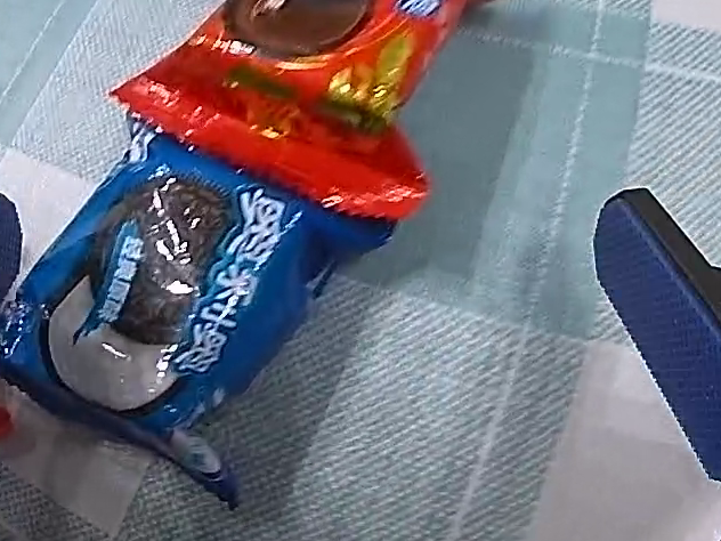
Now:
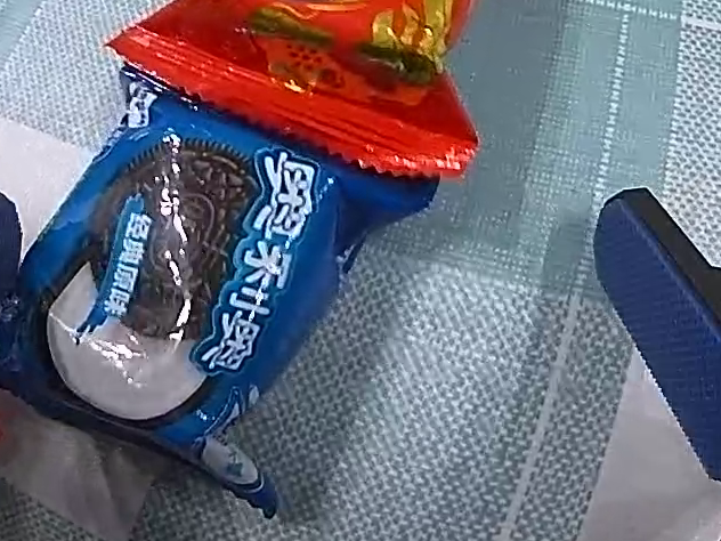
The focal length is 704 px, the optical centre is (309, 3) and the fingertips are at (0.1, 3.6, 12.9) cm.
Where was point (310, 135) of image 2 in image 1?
[281, 176]
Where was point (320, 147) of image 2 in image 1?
[289, 187]
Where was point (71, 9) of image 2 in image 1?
[89, 60]
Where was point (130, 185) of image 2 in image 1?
[126, 212]
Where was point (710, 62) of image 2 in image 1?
[671, 106]
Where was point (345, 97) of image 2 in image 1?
[311, 144]
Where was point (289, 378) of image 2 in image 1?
[256, 387]
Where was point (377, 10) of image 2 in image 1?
[336, 69]
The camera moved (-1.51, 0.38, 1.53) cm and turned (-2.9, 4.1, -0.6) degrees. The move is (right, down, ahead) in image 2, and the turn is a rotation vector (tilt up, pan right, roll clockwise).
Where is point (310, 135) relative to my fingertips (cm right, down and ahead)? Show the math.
Match in image 1: (281, 176)
Lens distortion: small
Corrected for the turn = (281, 176) rotated by (2.9, -4.1, 0.6) degrees = (229, 139)
Shift in x = 229 - 310 = -81 px
Pixels from centre = 229 - 309 = -80 px
Depth = (focal length × move right - pixels from centre × move ahead) / shift = (704 × (-1.51) - (-80) × 1.53) / (-81) = (-1063.04 - (-122.4)) / (-81) = -940.64 / (-81) = 11.6 cm
Right of the camera = (x - centre x) × depth / focal length = (310 - 309) × 11.6 / 704 = 0.0 cm
Down from the camera = (y - centre y) × depth / focal length = (135 - 3) × 11.6 / 704 = 2.2 cm
Offset = (right, down, depth) - fingertips = (0.0, 2.2, 11.6) - (0.1, 3.6, 12.9) = (-0.1, -1.4, -1.3) cm
Is that point where the fingertips would close? maybe
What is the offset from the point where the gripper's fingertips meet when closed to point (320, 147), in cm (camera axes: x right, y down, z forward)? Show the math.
Match in image 1: (289, 187)
Lens distortion: small
Corrected for the turn = (289, 187) rotated by (2.9, -4.1, 0.6) degrees = (237, 150)
Shift in x = 237 - 320 = -83 px
Pixels from centre = 237 - 309 = -72 px
Depth = (focal length × move right - pixels from centre × move ahead) / shift = (704 × (-1.51) - (-72) × 1.53) / (-83) = (-1063.04 - (-110.16)) / (-83) = -952.88 / (-83) = 11.5 cm
Right of the camera = (x - centre x) × depth / focal length = (320 - 309) × 11.5 / 704 = 0.2 cm
Down from the camera = (y - centre y) × depth / focal length = (147 - 3) × 11.5 / 704 = 2.4 cm
Offset = (right, down, depth) - fingertips = (0.2, 2.4, 11.5) - (0.1, 3.6, 12.9) = (0.1, -1.2, -1.4) cm
Is that point where the fingertips would close? maybe
